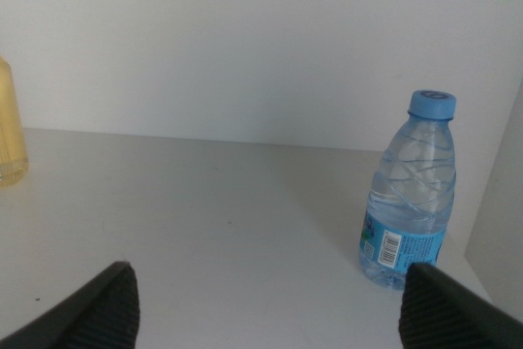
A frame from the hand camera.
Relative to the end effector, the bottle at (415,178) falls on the right.
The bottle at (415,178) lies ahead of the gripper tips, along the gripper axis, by 212 millimetres.
